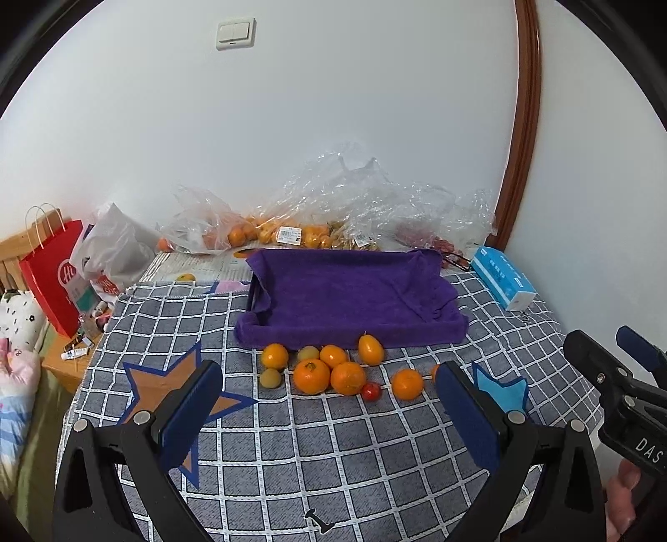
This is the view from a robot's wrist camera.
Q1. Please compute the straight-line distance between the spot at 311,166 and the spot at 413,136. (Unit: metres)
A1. Roughly 0.279 m.

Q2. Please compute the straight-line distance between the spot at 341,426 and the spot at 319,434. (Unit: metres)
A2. Roughly 0.026 m.

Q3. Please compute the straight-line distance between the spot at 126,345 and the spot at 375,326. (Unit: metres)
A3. Roughly 0.376 m.

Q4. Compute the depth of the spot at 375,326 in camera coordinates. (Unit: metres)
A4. 0.338 m.

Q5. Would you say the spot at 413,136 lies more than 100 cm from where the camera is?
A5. nope

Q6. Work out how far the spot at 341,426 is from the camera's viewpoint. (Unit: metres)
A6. The spot at 341,426 sits about 0.255 m away.

